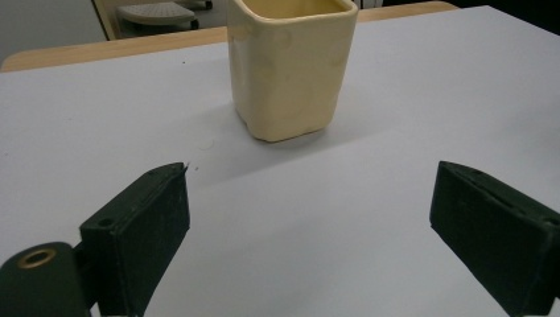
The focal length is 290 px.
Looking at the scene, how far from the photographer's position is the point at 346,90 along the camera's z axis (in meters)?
0.33

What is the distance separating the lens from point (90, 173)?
22.5cm

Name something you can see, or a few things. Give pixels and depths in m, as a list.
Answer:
- cup [291, 65]: 0.200 m

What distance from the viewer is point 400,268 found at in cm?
18.6

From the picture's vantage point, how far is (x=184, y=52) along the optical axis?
0.36 m

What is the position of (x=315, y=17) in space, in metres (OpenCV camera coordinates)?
(0.022, -0.090, 0.182)

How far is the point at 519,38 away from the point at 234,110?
48.5cm

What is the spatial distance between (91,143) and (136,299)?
227mm

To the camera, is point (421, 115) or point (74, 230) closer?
point (74, 230)

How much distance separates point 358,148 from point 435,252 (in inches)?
4.15

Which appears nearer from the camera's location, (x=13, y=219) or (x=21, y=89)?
(x=13, y=219)

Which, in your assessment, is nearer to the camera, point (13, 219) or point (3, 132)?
point (13, 219)

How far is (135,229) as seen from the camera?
0.07 meters

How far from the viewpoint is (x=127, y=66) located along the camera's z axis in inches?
13.14

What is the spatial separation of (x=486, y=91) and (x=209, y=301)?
1.236 feet

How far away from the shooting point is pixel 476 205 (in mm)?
75

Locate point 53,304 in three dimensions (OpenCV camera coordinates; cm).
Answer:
(-3.9, 2.5, 4.8)

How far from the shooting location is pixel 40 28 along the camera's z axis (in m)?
1.07
